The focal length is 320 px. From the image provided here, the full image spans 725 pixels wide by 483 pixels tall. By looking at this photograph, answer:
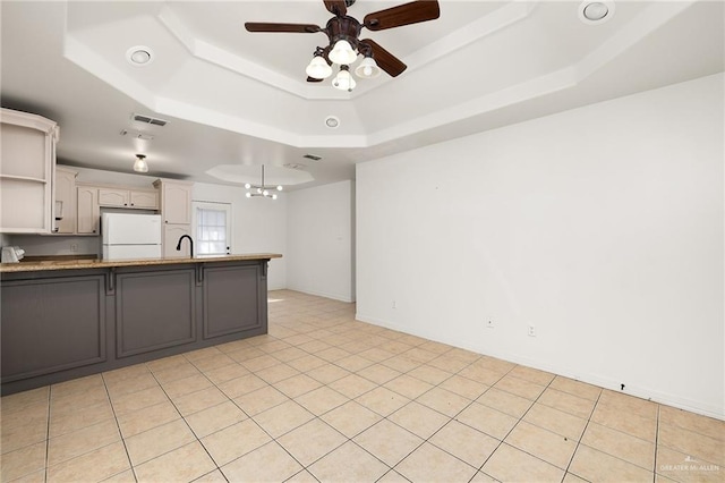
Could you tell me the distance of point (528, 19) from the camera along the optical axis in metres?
2.35

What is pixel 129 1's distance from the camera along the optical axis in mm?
2115

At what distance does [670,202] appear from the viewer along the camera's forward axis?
100.0 inches

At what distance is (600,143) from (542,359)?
2.12m

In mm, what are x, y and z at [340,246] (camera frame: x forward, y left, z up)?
(6734, 468, -108)

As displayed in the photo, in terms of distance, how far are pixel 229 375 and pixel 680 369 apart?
12.5ft

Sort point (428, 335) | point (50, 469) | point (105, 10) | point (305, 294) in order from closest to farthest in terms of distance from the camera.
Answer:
point (50, 469) → point (105, 10) → point (428, 335) → point (305, 294)

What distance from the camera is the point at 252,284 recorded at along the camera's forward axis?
4.23 meters

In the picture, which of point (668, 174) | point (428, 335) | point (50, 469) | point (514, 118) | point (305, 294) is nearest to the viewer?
point (50, 469)

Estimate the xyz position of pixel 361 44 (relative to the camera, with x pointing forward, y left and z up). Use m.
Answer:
(1.97, 0.00, 1.22)

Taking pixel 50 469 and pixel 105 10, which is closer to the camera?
pixel 50 469

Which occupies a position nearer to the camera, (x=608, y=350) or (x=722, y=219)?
(x=722, y=219)

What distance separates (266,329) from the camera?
4387 millimetres

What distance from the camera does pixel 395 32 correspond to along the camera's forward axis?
261 cm

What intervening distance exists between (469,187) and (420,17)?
89.6 inches

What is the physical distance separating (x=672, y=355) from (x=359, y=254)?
3670 millimetres

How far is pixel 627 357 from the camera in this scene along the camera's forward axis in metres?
2.71

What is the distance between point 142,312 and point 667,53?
4943mm

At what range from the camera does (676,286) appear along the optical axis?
2.51 metres

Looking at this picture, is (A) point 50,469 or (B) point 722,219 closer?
(A) point 50,469

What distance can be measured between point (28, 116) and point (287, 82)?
2.21m

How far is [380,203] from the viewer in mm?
4766

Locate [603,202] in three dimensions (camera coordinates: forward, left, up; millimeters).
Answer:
(2836, -2148, 349)
